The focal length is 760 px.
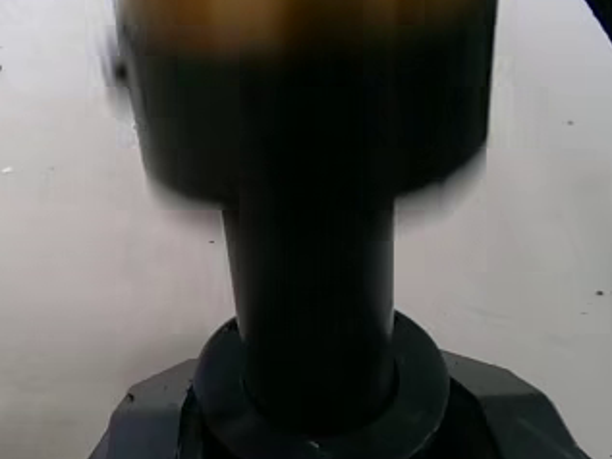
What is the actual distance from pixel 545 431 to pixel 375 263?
0.02m

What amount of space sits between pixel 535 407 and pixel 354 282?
2.3 cm

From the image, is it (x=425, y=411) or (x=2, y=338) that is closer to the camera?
(x=425, y=411)

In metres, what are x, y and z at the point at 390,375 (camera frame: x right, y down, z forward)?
(0.008, 0.015, 0.077)

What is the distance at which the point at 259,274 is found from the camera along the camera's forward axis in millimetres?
67

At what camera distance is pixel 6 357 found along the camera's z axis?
0.12m

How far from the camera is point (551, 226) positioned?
156 mm

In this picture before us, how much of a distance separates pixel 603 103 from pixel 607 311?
0.247 ft

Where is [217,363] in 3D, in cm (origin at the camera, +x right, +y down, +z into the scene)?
(-1.0, 1.5, 8.1)

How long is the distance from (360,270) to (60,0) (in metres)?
0.18

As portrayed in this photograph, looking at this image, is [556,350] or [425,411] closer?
[425,411]

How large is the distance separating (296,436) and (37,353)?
6.0 centimetres

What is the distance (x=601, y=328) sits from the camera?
135mm

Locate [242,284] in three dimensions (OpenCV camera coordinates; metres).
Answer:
(-0.006, 0.005, 0.069)

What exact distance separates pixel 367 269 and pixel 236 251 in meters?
0.01

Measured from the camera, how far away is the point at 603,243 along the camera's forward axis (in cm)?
15.4

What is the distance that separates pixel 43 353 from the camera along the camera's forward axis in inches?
4.58

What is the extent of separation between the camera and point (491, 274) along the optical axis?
14.3 cm

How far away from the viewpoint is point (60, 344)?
0.12m

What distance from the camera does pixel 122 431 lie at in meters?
0.07
